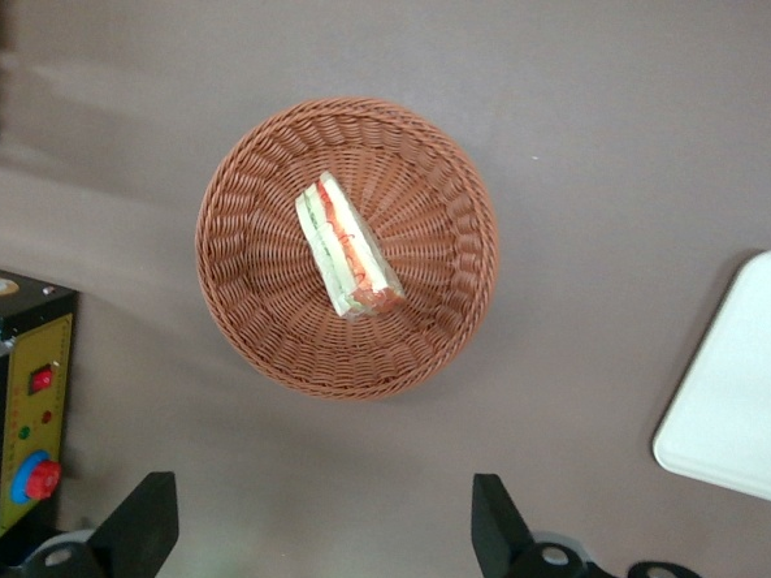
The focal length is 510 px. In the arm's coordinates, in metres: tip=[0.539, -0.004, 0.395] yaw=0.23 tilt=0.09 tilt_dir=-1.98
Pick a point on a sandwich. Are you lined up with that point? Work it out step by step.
Sandwich: pixel (342, 249)
Spot straight below the gripper: (367, 304)
Gap right in the picture ≈ -0.024 m
Gap up in the picture ≈ 0.044 m
Picture right, in the arm's axes = (cos(yaw), sin(yaw)) = (cos(0.23), sin(0.23)) = (0.974, 0.228)
Picture up, in the arm's axes = (-sin(yaw), cos(yaw)) = (-0.228, 0.974)
Move = gap right × picture right + gap up × picture up = -0.024 × (0.974, 0.228) + 0.044 × (-0.228, 0.974) = (-0.033, 0.037) m
Target = tip + move = (0.539, -0.004) + (-0.033, 0.037) = (0.506, 0.033) m
Length of the move = √((-0.033)² + 0.037²) = 0.050 m
Lined up (within 0.02 m)? 0.050 ≥ 0.02, so no
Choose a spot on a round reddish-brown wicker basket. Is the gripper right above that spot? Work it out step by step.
Round reddish-brown wicker basket: pixel (260, 339)
Spot straight below the gripper: (367, 304)
Gap right in the picture ≈ -0.119 m
Gap up in the picture ≈ -0.056 m
Picture right, in the arm's axes = (cos(yaw), sin(yaw)) = (cos(0.23), sin(0.23)) = (0.974, 0.228)
Picture up, in the arm's axes = (-sin(yaw), cos(yaw)) = (-0.228, 0.974)
Move = gap right × picture right + gap up × picture up = -0.119 × (0.974, 0.228) + (-0.056) × (-0.228, 0.974) = (-0.103, -0.082) m
Target = tip + move = (0.539, -0.004) + (-0.103, -0.082) = (0.436, -0.086) m
Length of the move = √((-0.103)² + (-0.082)²) = 0.132 m
Lined up (within 0.02 m)? 0.132 ≥ 0.02, so no
